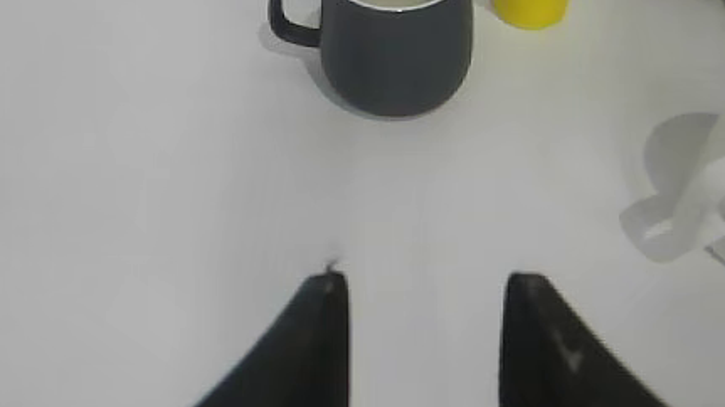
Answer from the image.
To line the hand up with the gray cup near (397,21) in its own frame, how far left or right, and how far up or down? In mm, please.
8 left / 32 down
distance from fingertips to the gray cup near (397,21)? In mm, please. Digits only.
315
